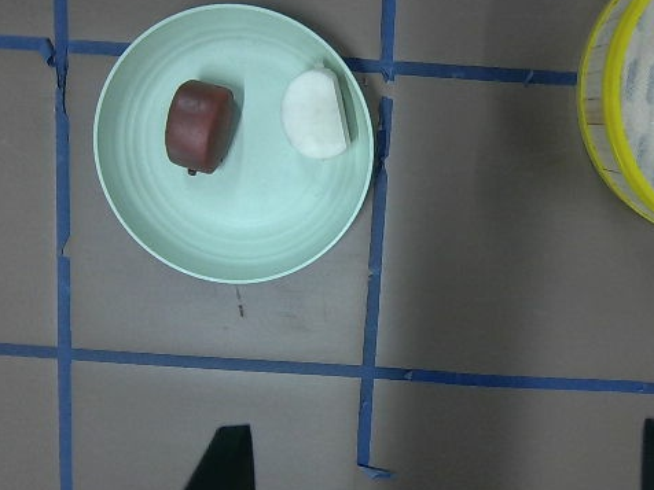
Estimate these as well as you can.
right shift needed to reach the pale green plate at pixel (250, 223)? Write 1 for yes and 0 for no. 0
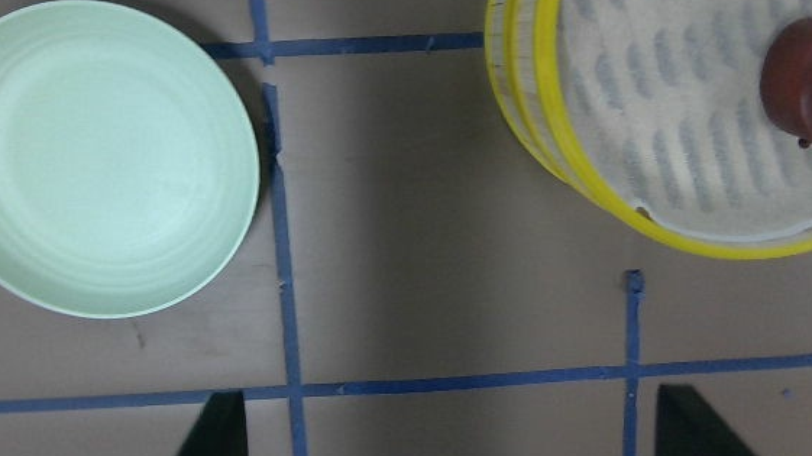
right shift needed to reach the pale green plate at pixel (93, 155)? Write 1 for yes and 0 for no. 0
